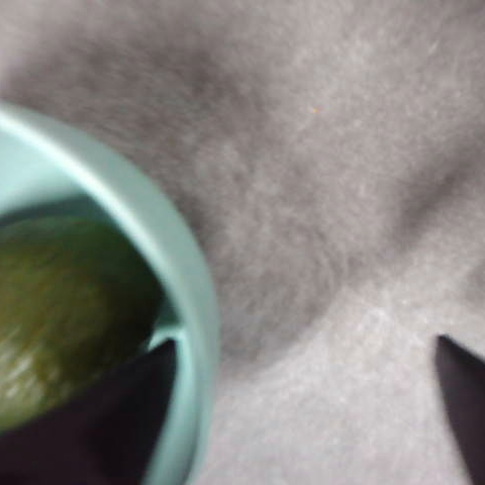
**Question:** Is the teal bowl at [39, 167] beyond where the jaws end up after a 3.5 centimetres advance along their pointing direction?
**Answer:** no

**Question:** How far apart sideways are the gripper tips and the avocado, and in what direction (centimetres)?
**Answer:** left by 5.5

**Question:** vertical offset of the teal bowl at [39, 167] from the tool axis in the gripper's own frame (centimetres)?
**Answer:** up by 4.6

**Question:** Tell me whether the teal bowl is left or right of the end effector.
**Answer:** left

